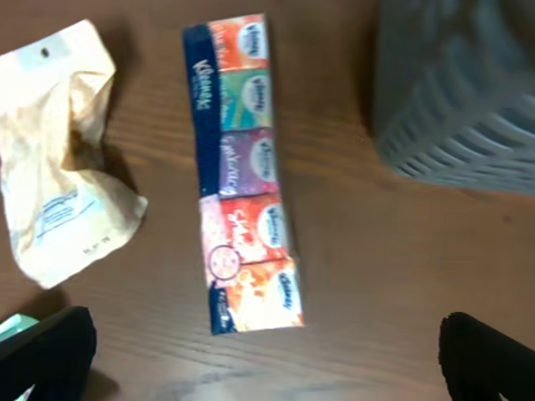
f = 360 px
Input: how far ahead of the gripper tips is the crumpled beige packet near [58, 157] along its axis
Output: around 210 mm
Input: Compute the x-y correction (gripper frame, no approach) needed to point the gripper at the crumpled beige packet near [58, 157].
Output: 171 mm left, 26 mm down
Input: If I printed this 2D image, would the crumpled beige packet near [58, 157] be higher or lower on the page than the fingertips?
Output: higher
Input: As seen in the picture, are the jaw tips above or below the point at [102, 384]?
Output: above
